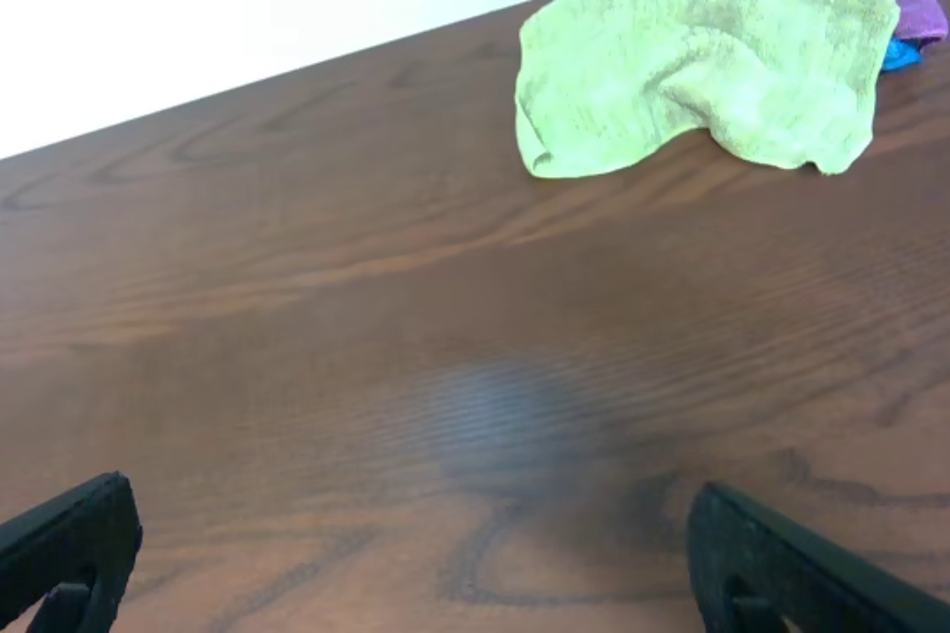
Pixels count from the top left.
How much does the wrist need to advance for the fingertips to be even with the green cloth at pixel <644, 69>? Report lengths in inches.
14.9 in

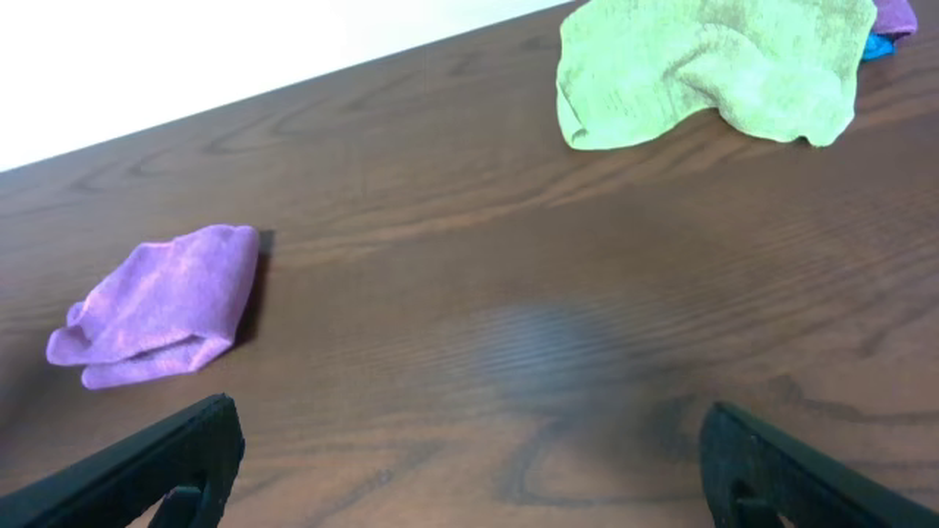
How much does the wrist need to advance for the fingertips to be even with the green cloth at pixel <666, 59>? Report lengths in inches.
14.9 in

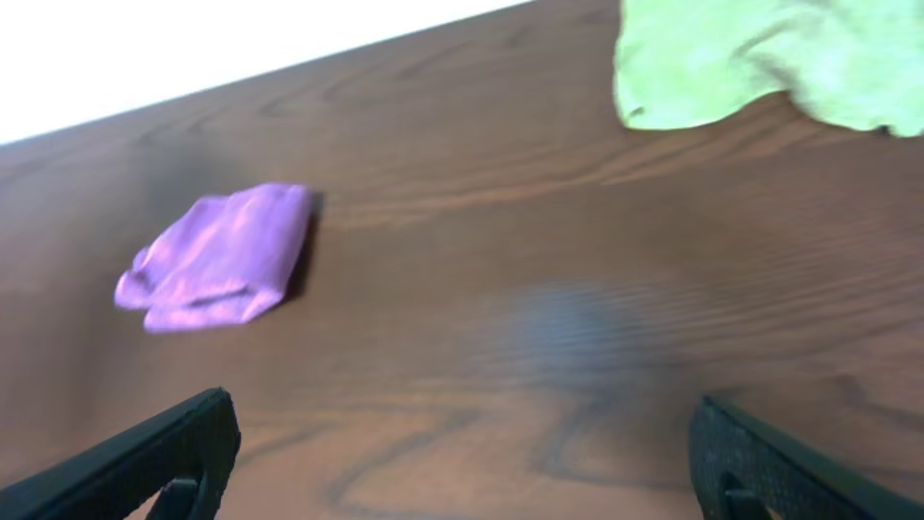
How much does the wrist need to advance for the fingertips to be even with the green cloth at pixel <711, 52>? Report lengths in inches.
14.1 in

